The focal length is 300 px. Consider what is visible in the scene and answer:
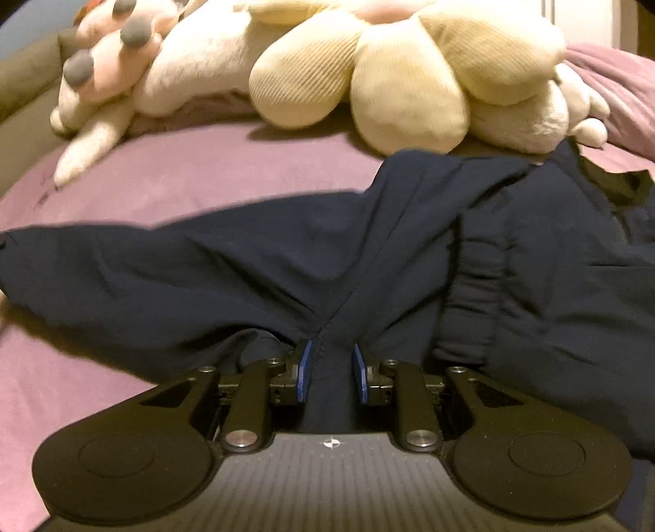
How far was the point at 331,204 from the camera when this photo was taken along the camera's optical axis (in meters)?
0.20

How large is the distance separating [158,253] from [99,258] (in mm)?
56

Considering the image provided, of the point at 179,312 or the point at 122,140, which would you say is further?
the point at 122,140

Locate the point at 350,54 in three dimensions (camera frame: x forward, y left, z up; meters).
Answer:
(0.318, -0.023, 0.289)

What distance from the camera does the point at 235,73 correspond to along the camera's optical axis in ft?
1.43

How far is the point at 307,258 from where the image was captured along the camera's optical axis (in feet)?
0.55

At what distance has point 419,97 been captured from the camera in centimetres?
28.2

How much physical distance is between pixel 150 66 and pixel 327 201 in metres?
0.73

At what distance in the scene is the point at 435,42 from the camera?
0.27m

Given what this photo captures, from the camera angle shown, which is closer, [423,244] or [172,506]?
[172,506]

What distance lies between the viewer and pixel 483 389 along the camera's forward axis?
0.08 m

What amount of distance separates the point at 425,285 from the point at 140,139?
79.8 centimetres

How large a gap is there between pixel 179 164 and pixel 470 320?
460mm

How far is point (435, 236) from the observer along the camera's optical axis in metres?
0.16

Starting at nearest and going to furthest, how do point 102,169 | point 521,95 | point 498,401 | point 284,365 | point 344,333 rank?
point 498,401
point 284,365
point 344,333
point 521,95
point 102,169

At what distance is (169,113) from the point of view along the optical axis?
590 millimetres

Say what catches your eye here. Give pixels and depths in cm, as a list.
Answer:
- purple bed (205, 180): 35.3 cm
- plush toys (409, 82): 28.1 cm

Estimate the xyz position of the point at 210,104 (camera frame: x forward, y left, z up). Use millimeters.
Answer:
(531, 257, 362)
